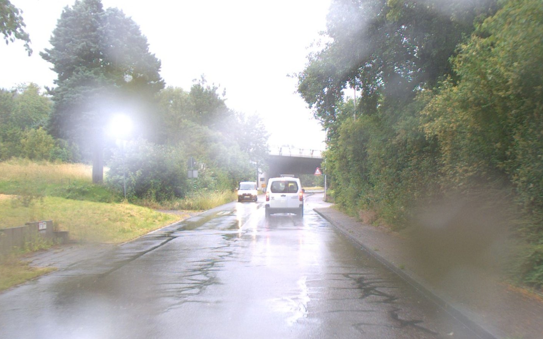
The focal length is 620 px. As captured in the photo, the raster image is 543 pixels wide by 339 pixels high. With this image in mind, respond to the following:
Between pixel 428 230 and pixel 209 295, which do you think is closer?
pixel 209 295

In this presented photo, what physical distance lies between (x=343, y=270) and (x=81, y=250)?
7.28 meters

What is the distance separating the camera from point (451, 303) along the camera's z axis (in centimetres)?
743

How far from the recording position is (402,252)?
41.3 ft

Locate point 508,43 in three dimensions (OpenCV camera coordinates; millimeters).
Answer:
(3342, -1700, 8593)

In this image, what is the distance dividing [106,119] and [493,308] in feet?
112

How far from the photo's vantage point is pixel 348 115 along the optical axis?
29.5 meters

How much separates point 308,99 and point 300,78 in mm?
776

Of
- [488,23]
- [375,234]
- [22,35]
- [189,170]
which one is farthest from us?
[189,170]

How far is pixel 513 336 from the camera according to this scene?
558 cm

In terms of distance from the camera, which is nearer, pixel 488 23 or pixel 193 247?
pixel 488 23

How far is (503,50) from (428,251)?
531cm

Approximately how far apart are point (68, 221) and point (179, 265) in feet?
27.1

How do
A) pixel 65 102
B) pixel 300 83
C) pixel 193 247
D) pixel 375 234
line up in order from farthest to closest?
pixel 65 102 → pixel 300 83 → pixel 375 234 → pixel 193 247

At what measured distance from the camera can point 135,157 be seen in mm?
36329

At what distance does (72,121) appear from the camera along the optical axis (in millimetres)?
39491

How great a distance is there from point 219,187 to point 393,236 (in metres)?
37.6

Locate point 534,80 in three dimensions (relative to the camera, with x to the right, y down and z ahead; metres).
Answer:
(3.74, -1.21, 8.63)

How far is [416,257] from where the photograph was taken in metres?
11.8

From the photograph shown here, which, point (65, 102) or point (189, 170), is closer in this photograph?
point (65, 102)

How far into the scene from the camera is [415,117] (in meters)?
16.9

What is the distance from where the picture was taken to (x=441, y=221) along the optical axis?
48.4 feet

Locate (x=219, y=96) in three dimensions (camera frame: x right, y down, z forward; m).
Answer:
(-6.64, -8.81, 79.07)
